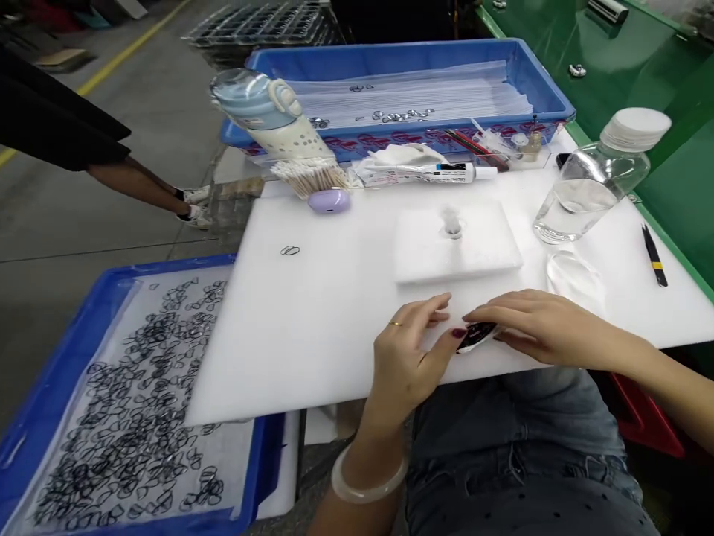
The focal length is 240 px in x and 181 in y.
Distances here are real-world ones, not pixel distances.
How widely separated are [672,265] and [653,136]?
230 mm

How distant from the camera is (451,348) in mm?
191

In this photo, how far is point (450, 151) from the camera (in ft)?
1.298

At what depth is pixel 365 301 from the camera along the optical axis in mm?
316

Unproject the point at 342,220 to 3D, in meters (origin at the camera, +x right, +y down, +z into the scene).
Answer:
(-0.018, -0.092, 0.392)

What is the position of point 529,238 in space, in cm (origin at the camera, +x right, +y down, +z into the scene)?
(22.2, -5.5, 26.2)

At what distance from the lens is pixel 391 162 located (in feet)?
1.275

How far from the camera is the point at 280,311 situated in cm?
34.9

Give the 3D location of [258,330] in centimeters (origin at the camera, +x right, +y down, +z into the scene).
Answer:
(-9.9, 9.5, 34.3)

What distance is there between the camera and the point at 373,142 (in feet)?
1.351

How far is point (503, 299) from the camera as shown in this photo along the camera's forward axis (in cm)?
19.0

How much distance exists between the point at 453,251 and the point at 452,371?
171 millimetres

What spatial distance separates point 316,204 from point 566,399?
0.525 meters

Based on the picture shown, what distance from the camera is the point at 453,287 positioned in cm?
26.9

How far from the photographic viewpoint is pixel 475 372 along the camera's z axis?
0.224 m

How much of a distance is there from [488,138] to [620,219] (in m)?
0.260

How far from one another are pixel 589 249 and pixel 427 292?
22.8cm
